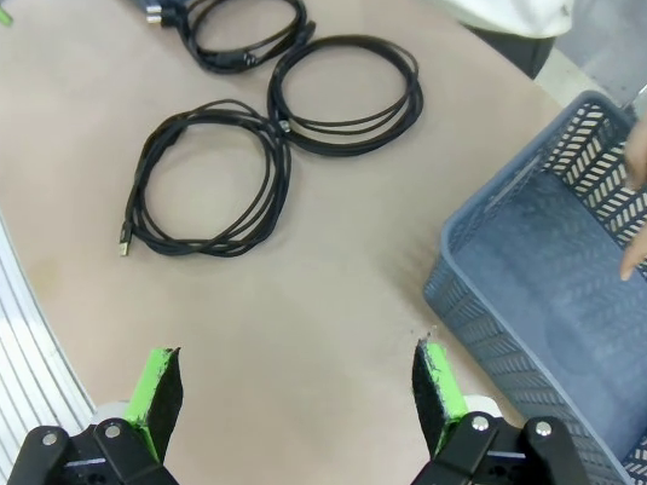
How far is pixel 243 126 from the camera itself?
427 millimetres

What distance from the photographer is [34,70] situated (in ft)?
1.655

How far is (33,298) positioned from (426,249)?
0.541 m

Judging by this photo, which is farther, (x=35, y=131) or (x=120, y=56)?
(x=120, y=56)

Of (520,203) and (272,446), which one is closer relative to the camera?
(272,446)

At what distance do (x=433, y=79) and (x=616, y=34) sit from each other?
1.109 m

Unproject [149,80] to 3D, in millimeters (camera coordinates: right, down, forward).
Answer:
(-212, -199, 481)

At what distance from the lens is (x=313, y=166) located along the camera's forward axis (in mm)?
433

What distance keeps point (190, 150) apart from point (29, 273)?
0.750 feet

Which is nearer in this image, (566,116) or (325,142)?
(566,116)

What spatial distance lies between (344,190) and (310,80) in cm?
14.4

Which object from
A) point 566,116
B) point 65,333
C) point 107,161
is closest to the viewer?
point 566,116

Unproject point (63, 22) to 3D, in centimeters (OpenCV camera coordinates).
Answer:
(-40.3, -34.4, 53.6)

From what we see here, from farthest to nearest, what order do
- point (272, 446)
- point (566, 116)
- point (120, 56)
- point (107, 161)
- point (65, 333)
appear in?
point (120, 56), point (107, 161), point (65, 333), point (272, 446), point (566, 116)

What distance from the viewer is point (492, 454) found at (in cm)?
8.9

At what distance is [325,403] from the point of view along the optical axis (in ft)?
1.180

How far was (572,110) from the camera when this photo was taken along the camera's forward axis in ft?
1.001

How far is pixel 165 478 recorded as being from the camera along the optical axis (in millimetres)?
77

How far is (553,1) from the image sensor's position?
0.413 meters

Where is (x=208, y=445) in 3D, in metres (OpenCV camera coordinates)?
(-0.099, 0.180, 0.348)

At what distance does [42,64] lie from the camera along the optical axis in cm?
50.7

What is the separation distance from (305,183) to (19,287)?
47.1cm

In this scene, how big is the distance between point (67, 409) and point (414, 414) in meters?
0.454
